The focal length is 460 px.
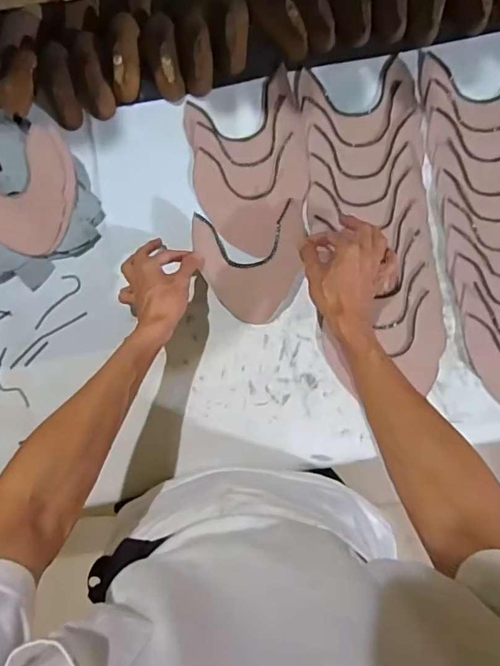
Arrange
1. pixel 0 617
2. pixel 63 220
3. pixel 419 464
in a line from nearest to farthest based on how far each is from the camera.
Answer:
1. pixel 0 617
2. pixel 419 464
3. pixel 63 220

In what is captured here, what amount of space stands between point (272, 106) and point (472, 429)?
0.541 metres

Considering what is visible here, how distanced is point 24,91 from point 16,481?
588 millimetres

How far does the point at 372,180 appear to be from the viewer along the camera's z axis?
689mm

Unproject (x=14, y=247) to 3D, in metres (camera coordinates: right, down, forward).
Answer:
(-0.357, -0.131, 0.650)

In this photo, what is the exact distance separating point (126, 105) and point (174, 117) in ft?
0.252

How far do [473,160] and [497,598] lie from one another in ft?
1.909

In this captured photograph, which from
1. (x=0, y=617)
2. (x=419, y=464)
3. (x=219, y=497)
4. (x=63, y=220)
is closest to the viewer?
(x=0, y=617)

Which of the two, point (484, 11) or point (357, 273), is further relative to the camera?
point (484, 11)

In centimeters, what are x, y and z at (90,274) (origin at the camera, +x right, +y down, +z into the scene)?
(-24.6, -9.1, 67.6)

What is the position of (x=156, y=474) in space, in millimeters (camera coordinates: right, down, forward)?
(-138, 200, 666)

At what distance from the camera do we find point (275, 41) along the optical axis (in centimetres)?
67.0

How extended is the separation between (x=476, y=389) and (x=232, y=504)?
39.1 centimetres

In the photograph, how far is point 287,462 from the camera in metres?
0.684

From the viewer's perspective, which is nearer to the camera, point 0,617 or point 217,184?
point 0,617

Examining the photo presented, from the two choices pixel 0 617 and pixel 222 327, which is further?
pixel 222 327

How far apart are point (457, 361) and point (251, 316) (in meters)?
0.293

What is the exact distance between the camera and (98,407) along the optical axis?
0.436 meters

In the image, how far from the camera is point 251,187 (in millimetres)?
681

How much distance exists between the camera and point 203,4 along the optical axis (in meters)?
0.679

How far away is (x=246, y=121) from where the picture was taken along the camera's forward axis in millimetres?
678

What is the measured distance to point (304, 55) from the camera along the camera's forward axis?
26.40 inches

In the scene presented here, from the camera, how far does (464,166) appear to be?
696 millimetres
